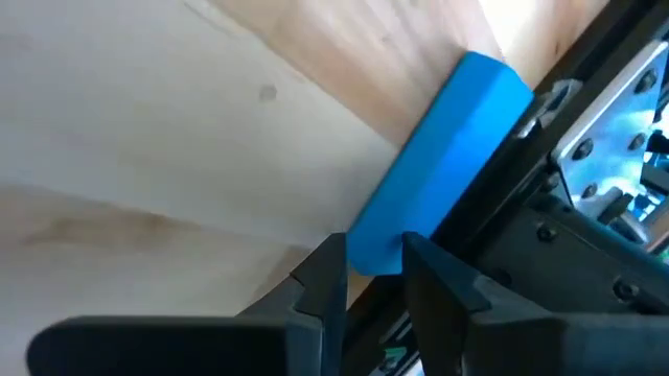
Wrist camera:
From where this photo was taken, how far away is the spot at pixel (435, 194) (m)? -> 0.111 m.
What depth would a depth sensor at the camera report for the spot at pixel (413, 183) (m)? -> 0.108 m.
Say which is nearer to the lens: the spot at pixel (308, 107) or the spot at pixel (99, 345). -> The spot at pixel (99, 345).
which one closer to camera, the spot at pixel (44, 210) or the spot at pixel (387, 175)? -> The spot at pixel (44, 210).
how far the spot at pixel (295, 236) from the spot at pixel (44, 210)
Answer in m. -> 0.059 m.
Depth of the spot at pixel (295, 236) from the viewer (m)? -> 0.103 m.
